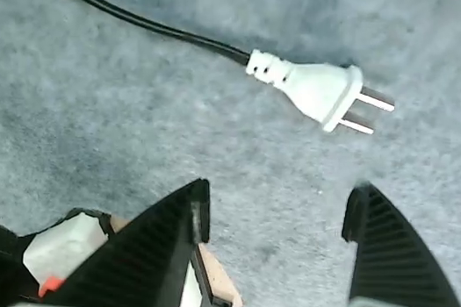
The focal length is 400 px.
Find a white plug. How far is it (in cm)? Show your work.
Position in the image: (322, 90)
Edge pixels: (300, 110), (334, 65)
Size in the image = √((334 - 300)² + (110 - 65)²) = 56 px
True size ≈ 2.0 cm
Distance from the camera = focal length × true size / size in the image = 400 × 2.0 / 56 = 14.3 cm
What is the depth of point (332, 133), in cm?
16.5
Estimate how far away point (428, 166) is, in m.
0.168
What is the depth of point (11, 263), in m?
0.247
